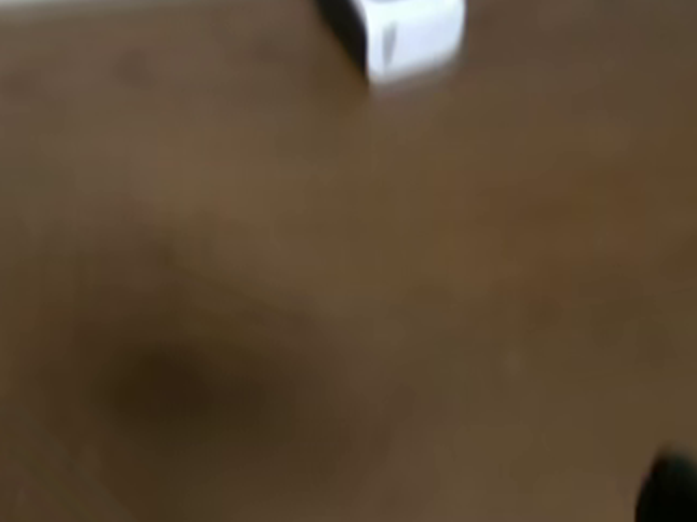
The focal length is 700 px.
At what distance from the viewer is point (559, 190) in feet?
1.696

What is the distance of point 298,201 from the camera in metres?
0.485

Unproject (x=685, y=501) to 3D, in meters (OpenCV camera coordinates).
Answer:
(0.039, 0.028, 0.085)

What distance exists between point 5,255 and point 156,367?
128 millimetres

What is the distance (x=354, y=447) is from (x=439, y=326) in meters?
0.095

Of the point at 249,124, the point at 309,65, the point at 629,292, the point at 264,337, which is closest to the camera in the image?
the point at 264,337

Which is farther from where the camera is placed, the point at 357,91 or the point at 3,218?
the point at 357,91

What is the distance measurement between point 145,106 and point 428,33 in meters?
0.224

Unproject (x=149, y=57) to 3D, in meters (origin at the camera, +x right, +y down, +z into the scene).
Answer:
(-0.160, -0.164, 0.548)

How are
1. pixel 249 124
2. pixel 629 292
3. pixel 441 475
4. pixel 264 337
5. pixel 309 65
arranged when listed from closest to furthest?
1. pixel 441 475
2. pixel 264 337
3. pixel 629 292
4. pixel 249 124
5. pixel 309 65

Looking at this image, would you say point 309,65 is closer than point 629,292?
No

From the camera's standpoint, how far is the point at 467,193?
506 mm

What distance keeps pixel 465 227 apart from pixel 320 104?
0.150m

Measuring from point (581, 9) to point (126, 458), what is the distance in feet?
1.774

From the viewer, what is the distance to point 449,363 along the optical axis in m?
0.431

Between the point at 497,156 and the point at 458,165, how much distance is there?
32 mm

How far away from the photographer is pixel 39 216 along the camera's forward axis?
0.453 m

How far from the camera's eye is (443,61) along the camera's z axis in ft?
1.908

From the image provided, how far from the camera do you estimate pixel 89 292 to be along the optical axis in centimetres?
42.7

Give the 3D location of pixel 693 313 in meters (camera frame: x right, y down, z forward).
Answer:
(0.223, 0.034, 0.471)

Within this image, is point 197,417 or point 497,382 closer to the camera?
point 197,417

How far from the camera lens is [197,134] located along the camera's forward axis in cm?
50.8

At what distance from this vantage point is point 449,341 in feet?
1.440
